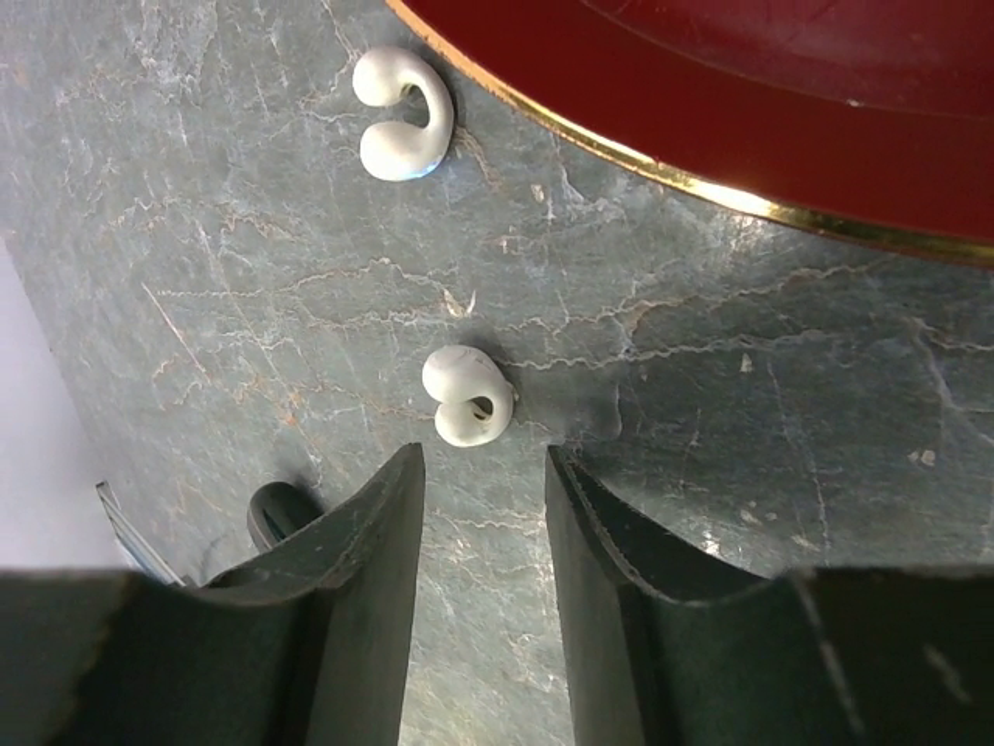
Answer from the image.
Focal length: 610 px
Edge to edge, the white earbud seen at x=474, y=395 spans 0.7 in.
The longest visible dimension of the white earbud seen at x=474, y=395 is 1.1 in.
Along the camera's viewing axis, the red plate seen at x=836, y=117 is 3.0 in out.
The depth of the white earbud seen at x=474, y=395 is 5.9 in.
